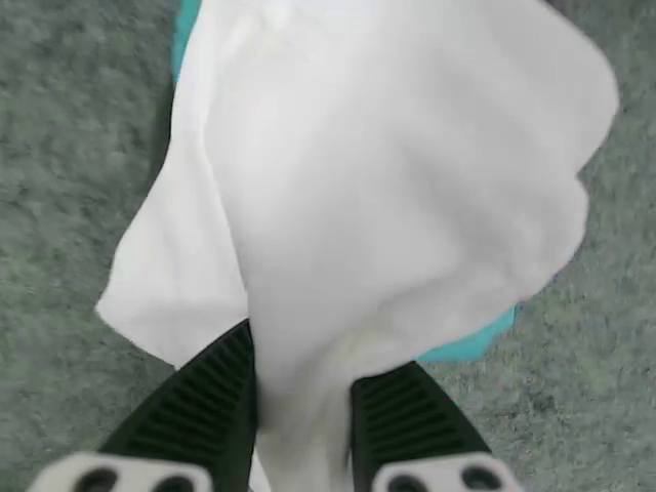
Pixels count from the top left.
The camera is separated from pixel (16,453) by 25.2 centimetres.
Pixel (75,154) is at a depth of 21.8 centimetres.
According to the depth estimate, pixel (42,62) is 20.8 centimetres from the camera.
